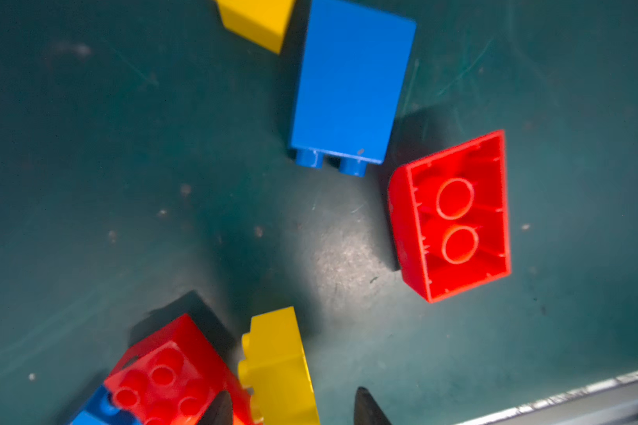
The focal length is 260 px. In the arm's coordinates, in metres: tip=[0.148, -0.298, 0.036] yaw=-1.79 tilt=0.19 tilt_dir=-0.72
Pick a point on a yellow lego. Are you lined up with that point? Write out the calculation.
Yellow lego: at (271, 369)
Going straight down, the gripper lands at: (290, 393)
Offset right in the image: about -0.007 m
Offset up in the image: about 0.012 m
Image right, in the arm's axes = (cos(yaw), sin(yaw)) = (cos(-1.79), sin(-1.79)) = (-0.217, -0.976)
Image up, in the arm's axes = (-sin(yaw), cos(yaw)) = (0.976, -0.217)
Move = offset right * image right + offset up * image up = -0.007 * (-0.217, -0.976) + 0.012 * (0.976, -0.217) = (0.013, 0.004) m
New position = tip + move = (0.148, -0.298) + (0.013, 0.004) = (0.161, -0.294) m
Length of the move = sqrt(0.013^2 + 0.004^2) = 0.014 m
Lined up (within 0.02 m)? 0.014 < 0.02, so yes
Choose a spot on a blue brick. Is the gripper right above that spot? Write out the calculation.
Blue brick: at (357, 46)
Going straight down, the gripper lands at: (290, 393)
Offset right in the image: about 0.021 m
Offset up in the image: about 0.105 m
Image right, in the arm's axes = (cos(yaw), sin(yaw)) = (cos(-1.79), sin(-1.79)) = (-0.217, -0.976)
Image up, in the arm's axes = (-sin(yaw), cos(yaw)) = (0.976, -0.217)
Move = offset right * image right + offset up * image up = 0.021 * (-0.217, -0.976) + 0.105 * (0.976, -0.217) = (0.098, -0.043) m
New position = tip + move = (0.148, -0.298) + (0.098, -0.043) = (0.246, -0.341) m
Length of the move = sqrt(0.098^2 + (-0.043)^2) = 0.107 m
Lined up (within 0.02 m)? 0.107 >= 0.02, so no
